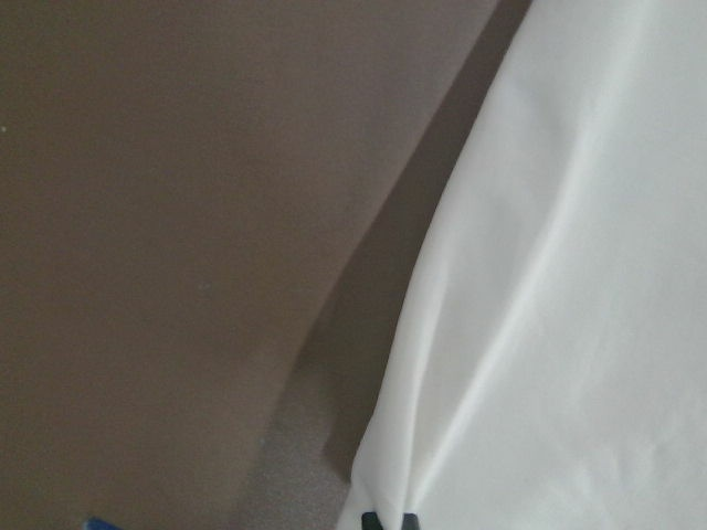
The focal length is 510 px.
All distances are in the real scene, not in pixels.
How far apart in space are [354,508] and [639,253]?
136mm

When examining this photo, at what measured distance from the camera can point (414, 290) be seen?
172mm

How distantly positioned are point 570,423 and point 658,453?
1.69 inches

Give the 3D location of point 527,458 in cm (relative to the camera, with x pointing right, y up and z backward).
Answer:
(6.4, -7.0, -18.8)

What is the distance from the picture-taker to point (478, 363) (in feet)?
0.573

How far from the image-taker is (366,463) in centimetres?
15.9

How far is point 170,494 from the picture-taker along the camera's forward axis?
0.172m

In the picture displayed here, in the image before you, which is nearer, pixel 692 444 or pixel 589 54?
pixel 589 54

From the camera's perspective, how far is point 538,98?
0.174m

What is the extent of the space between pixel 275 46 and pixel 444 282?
9.3cm

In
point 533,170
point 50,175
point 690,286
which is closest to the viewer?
point 50,175

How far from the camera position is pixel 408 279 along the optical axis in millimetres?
177

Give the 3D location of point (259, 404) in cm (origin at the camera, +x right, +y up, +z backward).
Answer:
(-3.2, -4.6, -17.4)

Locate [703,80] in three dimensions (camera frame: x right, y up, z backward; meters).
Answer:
(0.129, 0.069, -0.188)

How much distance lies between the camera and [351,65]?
16.5 centimetres

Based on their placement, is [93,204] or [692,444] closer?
[93,204]

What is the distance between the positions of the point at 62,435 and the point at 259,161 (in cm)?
10.8

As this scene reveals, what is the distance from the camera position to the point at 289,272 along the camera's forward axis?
0.557 feet

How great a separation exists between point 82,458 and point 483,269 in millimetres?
145

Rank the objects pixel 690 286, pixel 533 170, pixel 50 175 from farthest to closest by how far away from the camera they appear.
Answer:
1. pixel 690 286
2. pixel 533 170
3. pixel 50 175

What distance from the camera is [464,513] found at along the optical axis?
0.188m

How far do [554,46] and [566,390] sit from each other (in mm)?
122
